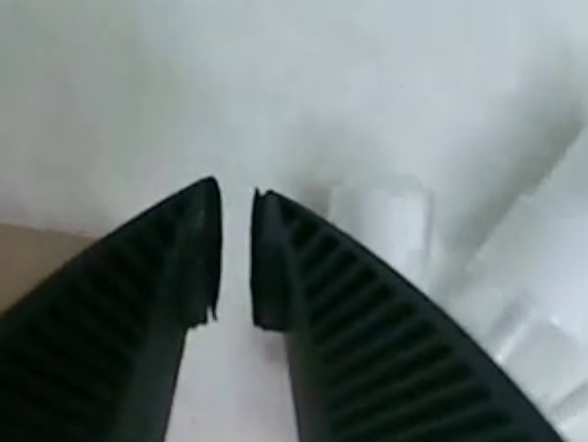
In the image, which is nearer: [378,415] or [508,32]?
[378,415]

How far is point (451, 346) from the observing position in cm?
10.6

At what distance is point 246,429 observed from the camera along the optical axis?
0.170 m

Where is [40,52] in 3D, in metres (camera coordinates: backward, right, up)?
(-0.158, -0.046, 0.031)

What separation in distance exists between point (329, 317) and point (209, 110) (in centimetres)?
6.2

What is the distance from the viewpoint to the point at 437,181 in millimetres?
162

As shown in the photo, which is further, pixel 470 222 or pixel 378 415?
pixel 470 222

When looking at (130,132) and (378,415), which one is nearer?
(378,415)

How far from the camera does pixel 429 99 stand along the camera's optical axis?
0.525 ft

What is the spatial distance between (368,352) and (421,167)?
0.063 metres

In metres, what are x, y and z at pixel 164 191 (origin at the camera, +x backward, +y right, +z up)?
(-0.165, -0.024, 0.005)

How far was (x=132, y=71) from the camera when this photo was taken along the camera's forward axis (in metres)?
0.159

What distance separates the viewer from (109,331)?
0.348ft

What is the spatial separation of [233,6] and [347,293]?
0.220 ft

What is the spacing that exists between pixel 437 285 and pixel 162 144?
5.7cm

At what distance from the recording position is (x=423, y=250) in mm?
162

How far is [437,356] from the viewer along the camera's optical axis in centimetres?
10.4

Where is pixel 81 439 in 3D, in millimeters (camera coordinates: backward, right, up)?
(-91, -21, -22)

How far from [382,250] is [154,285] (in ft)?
0.184

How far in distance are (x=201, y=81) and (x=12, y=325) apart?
6.8cm

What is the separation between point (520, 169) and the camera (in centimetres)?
16.2
